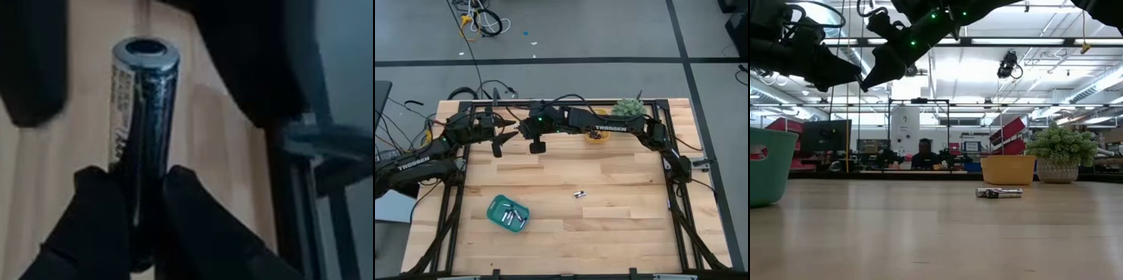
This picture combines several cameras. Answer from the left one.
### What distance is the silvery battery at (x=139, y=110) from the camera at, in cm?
Roughly 9.3cm.

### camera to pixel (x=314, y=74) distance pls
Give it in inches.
Roughly 4.0in.

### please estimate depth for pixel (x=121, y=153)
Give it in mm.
Roughly 97mm.

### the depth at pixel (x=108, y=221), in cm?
Roughly 8.3cm.

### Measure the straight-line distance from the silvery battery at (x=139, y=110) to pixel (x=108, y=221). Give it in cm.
Roughly 1.9cm.

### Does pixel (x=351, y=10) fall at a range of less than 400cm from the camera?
Yes.

